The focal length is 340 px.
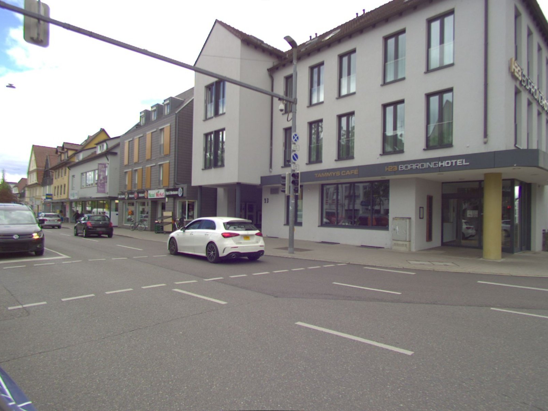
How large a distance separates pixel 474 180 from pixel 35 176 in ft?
264

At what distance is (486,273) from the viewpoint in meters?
10.4

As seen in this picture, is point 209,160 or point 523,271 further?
point 209,160

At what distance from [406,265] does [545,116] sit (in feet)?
42.0

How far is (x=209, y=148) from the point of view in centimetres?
2319

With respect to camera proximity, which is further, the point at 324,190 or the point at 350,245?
the point at 324,190

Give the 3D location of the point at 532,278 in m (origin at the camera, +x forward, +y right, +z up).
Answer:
(9.93, 7.39, -2.03)

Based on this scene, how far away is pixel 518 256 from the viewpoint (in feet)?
47.0

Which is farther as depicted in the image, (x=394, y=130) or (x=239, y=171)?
(x=239, y=171)

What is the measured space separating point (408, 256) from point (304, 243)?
6395 millimetres

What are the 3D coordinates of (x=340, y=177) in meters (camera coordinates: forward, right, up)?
(16.61, 3.23, 1.29)

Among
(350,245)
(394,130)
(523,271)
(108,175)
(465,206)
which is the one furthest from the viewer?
(108,175)

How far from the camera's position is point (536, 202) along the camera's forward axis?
1621cm

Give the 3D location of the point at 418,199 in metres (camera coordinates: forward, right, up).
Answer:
(15.04, 6.30, 0.25)

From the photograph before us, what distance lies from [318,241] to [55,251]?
12.4m

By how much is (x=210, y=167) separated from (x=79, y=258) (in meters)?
11.8

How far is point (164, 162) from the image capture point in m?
26.7

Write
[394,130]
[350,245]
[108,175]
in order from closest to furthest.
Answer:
[394,130] < [350,245] < [108,175]

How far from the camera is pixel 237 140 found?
20.1 meters

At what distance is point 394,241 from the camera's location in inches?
609

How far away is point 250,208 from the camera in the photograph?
1061 inches

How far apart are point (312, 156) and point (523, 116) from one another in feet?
32.2

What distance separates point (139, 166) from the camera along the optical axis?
30.5 m
